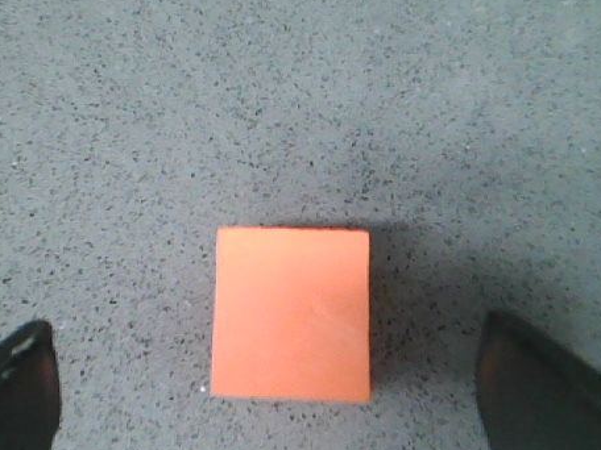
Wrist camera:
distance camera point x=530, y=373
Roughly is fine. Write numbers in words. ten centimetres
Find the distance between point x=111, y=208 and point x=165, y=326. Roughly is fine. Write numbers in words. six centimetres
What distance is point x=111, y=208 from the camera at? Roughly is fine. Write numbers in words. thirty-two centimetres
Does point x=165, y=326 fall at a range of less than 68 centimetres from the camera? yes
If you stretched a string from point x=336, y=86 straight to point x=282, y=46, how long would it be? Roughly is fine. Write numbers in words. four centimetres
